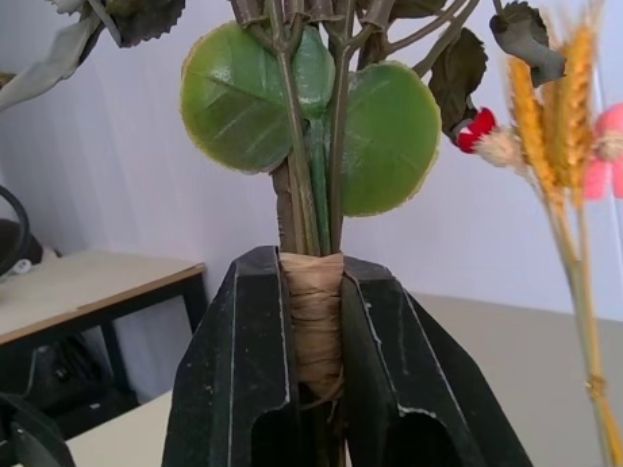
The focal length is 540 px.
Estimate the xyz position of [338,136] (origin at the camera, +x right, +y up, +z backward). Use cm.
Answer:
(0.5, 1.7, -9.3)

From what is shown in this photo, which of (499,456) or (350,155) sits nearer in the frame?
(499,456)

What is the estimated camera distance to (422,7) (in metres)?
0.11

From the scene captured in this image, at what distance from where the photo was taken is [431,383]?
0.07m

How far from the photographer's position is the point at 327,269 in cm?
9.0

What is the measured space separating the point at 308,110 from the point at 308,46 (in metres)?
0.01

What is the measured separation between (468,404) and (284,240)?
0.141ft

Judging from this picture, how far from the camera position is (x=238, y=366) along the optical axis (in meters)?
0.06

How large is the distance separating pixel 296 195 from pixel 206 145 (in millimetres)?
19

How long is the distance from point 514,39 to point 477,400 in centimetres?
10.0

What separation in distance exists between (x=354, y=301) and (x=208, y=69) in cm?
4.8

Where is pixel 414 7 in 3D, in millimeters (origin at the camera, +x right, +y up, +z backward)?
(21, 46, -109)

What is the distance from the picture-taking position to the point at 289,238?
0.313 feet

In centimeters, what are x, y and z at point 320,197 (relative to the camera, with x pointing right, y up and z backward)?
(0.2, 0.6, -9.4)

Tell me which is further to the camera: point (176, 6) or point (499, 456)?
point (176, 6)

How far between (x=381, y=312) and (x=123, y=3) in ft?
0.26

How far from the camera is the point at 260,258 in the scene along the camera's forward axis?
0.09m

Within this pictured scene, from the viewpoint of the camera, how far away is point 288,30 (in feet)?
0.31

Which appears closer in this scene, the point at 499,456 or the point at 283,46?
the point at 499,456

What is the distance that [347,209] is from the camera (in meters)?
0.10

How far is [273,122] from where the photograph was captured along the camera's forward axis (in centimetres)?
9.3
